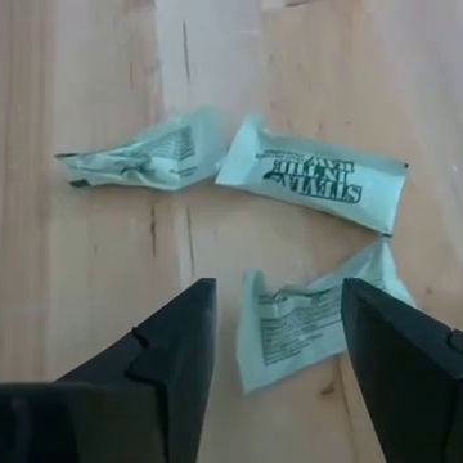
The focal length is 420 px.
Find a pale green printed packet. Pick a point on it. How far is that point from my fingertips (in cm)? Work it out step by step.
Where the fingertips would meet: pixel (288, 300), depth: about 10.9 cm
Pale green printed packet: pixel (171, 156), depth: about 14.5 cm
Ahead = object depth - fingertip depth = 14.5 - 10.9 = 3.6 cm
Right of the fingertips: about -3.7 cm
Down from the fingertips: about -4.4 cm
Distance = sqrt(ahead^2 + right^2 + down^2) = sqrt(3.6^2 + (-3.7)^2 + (-4.4)^2) = 6.8 cm
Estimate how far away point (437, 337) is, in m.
0.074
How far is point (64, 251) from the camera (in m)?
0.142
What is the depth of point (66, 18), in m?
0.182
